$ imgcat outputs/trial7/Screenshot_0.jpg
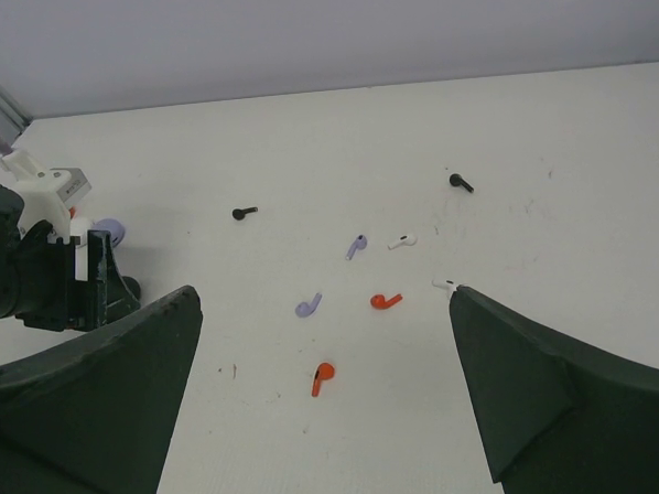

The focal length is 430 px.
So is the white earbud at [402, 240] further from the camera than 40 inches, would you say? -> no
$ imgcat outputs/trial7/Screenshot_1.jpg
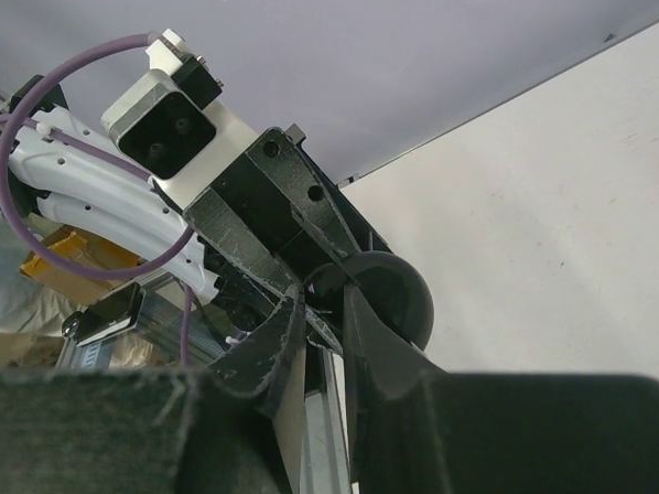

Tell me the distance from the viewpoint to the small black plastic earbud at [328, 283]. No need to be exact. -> approx. 6 inches
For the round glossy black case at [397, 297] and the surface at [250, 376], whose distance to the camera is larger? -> the round glossy black case at [397, 297]
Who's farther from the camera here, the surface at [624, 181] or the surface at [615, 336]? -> the surface at [624, 181]
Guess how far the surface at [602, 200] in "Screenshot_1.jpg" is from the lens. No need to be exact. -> approx. 18 inches
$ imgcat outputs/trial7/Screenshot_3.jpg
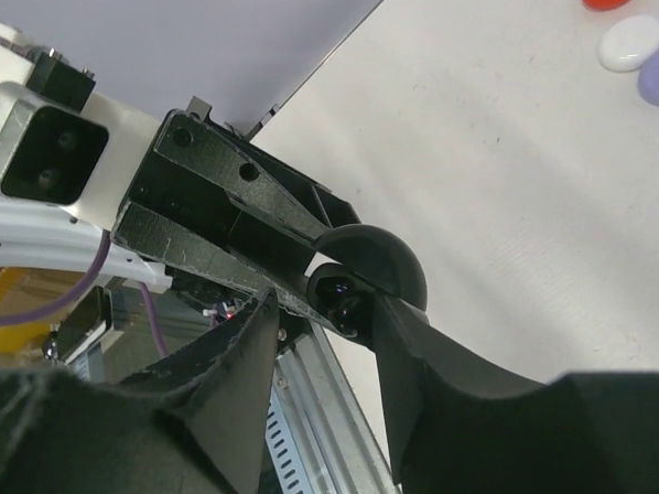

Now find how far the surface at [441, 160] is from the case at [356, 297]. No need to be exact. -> approx. 14 inches
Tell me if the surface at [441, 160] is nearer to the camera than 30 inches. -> yes
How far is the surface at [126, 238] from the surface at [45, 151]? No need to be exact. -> approx. 2 inches
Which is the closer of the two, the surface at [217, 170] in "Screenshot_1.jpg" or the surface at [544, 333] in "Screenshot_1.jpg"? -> the surface at [217, 170] in "Screenshot_1.jpg"
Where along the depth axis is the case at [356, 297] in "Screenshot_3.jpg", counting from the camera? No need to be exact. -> approx. 6 inches
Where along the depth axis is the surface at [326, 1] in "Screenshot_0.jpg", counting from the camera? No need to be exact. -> approx. 23 inches
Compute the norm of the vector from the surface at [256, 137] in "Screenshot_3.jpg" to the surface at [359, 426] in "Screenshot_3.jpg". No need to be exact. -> approx. 17 inches
